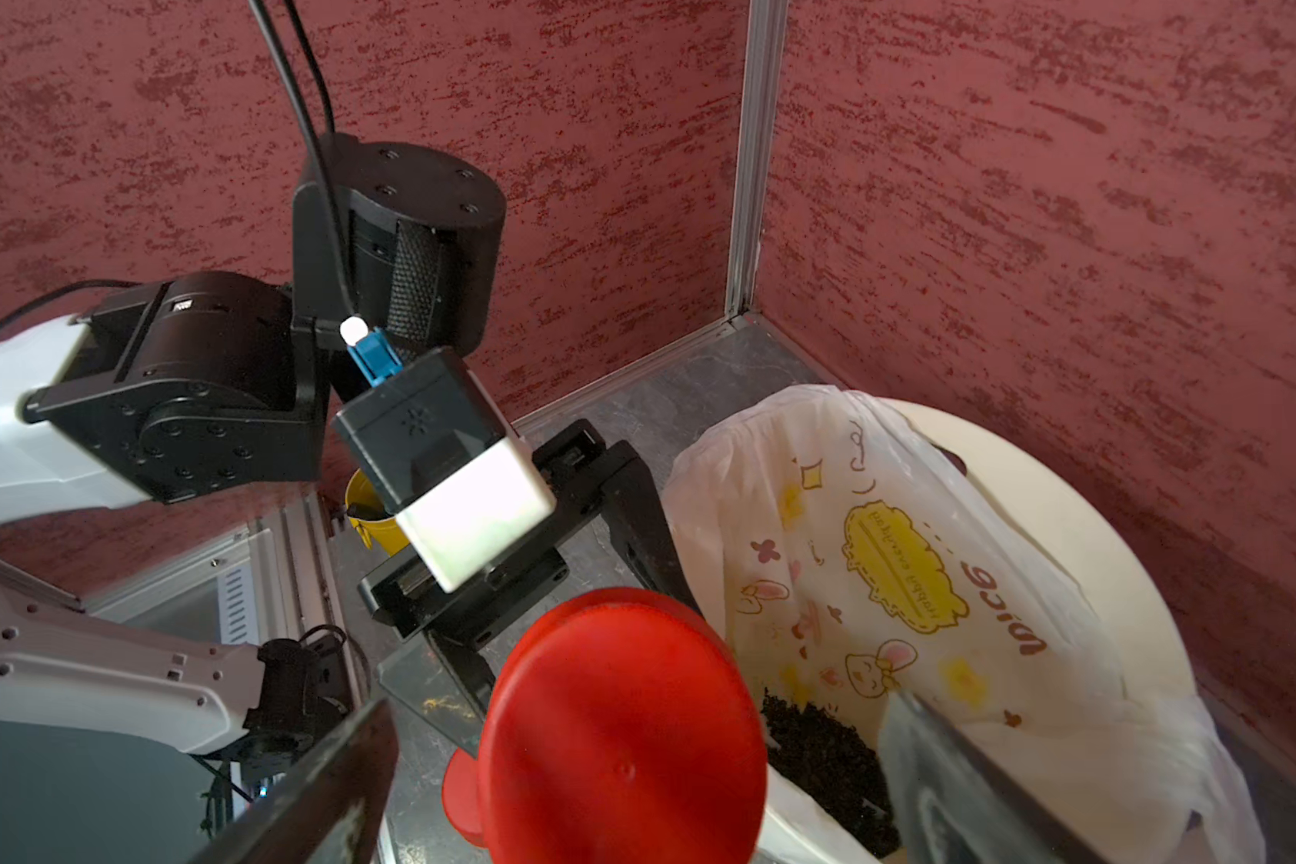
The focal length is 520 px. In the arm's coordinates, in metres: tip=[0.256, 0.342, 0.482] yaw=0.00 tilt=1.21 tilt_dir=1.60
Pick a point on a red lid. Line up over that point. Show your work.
Red lid: at (624, 740)
Going straight down, the gripper lands at: (645, 764)
Error right in the image ≈ -0.004 m
Error up in the image ≈ 0.004 m
Image right, in the arm's axes = (cos(yaw), sin(yaw)) = (cos(0.00), sin(0.00)) = (1.000, 0.000)
Image up, in the arm's axes = (-sin(yaw), cos(yaw)) = (0.000, 1.000)
Move = error right × image right + error up × image up = -0.004 × (1.000, 0.000) + 0.004 × (0.000, 1.000) = (-0.004, 0.004) m
New position = tip + move = (0.256, 0.342) + (-0.004, 0.004) = (0.252, 0.346) m
Length of the move = √((-0.004)² + 0.004²) = 0.006 m
Lined up to begin with (within 0.02 m)? 0.006 < 0.02, so yes
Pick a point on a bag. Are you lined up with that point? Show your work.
Bag: at (865, 583)
Going straight down, the gripper lands at: (645, 764)
Error right in the image ≈ 0.155 m
Error up in the image ≈ 0.169 m
Image right, in the arm's axes = (cos(yaw), sin(yaw)) = (cos(0.00), sin(0.00)) = (1.000, 0.000)
Image up, in the arm's axes = (-sin(yaw), cos(yaw)) = (0.000, 1.000)
Move = error right × image right + error up × image up = 0.155 × (1.000, 0.000) + 0.169 × (0.000, 1.000) = (0.155, 0.169) m
New position = tip + move = (0.256, 0.342) + (0.155, 0.169) = (0.411, 0.511) m
Length of the move = √(0.155² + 0.169²) = 0.229 m
Lined up (within 0.02 m)? 0.229 ≥ 0.02, so no
